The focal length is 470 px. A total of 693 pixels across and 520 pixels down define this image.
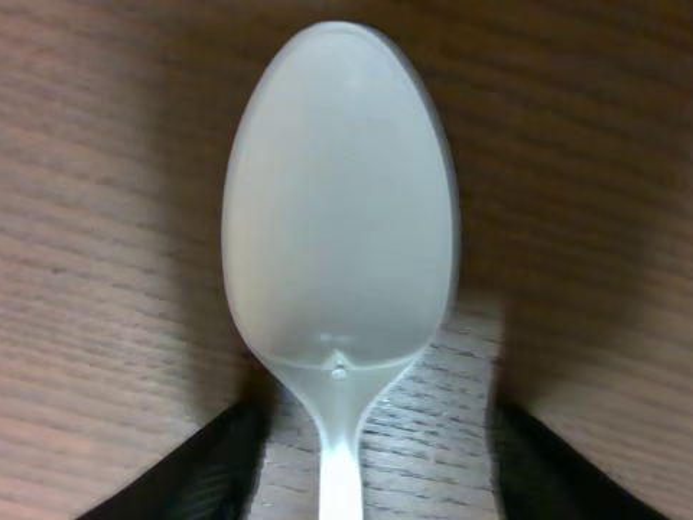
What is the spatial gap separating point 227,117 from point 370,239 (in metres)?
0.028

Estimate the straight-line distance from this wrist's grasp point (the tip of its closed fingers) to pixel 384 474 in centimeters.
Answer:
1.4

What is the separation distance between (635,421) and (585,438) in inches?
0.41

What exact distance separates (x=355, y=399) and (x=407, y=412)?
1.5 centimetres

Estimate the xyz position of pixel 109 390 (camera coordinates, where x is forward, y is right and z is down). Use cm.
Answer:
(9.4, -4.6, 2.6)

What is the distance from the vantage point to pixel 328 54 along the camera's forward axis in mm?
66

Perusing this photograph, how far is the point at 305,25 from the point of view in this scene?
0.215 ft

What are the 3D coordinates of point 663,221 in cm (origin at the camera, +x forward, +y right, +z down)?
(7.4, 5.2, -0.6)

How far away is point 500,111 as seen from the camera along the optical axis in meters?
0.069

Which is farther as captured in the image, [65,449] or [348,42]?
[65,449]

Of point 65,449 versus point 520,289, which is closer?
point 520,289

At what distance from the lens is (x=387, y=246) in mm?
73

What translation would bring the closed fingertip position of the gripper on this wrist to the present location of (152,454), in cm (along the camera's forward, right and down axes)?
(0.5, -4.5, 0.7)

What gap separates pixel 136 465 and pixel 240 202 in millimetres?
67

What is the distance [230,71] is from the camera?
0.225 feet

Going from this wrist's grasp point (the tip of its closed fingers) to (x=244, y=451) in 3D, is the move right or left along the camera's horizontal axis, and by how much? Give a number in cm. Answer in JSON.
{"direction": "left", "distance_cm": 2.3}

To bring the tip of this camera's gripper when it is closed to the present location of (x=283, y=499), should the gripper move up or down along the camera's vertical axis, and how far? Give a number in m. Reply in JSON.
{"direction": "down", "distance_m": 0.019}

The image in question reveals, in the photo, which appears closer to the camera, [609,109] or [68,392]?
[609,109]

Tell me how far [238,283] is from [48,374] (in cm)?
4.7

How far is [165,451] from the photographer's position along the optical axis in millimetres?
100

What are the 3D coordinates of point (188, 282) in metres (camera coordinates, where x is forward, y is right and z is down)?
(0.083, -0.027, 0.004)

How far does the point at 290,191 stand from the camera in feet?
0.232

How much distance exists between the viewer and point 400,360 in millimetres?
80

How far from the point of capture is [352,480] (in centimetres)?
9.5

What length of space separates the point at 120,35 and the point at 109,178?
21mm
